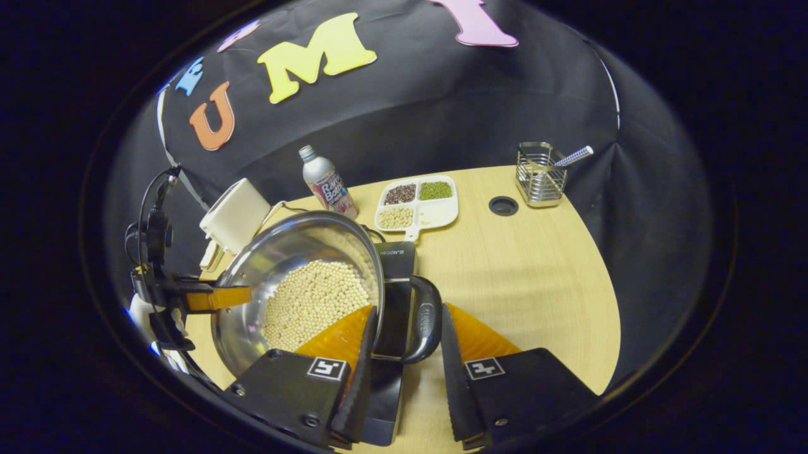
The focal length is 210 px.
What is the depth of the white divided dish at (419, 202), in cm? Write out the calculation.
Physical size ~ 16.1 cm
Opposite edges: (375, 213), (458, 204)
Size in the image = sqrt((458 - 375)**2 + (213 - 204)**2) = 83 px
Depth = focal length * physical size / size in the image = 210 * 16.1 / 83 = 40.7 cm
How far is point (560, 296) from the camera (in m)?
0.191
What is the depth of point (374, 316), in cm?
13.2
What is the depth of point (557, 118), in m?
0.352
